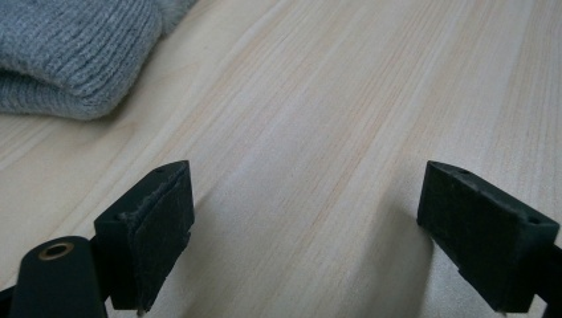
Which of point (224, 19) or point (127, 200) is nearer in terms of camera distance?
point (127, 200)

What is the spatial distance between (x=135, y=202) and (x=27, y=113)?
0.324 feet

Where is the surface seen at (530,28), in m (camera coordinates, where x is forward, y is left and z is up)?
(0.153, -0.133, 0.070)

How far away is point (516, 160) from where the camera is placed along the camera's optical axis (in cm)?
11.6

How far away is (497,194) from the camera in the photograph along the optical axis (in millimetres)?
70

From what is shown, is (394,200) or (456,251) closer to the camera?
(456,251)

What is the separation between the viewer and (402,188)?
0.110 meters

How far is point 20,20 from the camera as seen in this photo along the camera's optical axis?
0.094 meters

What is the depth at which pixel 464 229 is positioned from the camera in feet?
0.247

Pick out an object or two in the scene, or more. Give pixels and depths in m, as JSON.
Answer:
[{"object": "grey ribbed mitten cuff", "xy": [66, 53], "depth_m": 0.099}]

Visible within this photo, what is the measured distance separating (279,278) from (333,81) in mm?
89

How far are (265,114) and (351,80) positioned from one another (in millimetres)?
45

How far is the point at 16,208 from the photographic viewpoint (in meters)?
0.106

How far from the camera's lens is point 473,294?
94 mm

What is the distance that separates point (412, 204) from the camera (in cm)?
10.7

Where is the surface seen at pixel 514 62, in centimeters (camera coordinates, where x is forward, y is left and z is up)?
(14.1, -11.6, 4.8)

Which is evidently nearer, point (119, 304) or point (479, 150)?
point (119, 304)

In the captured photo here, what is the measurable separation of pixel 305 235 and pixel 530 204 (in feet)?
0.283
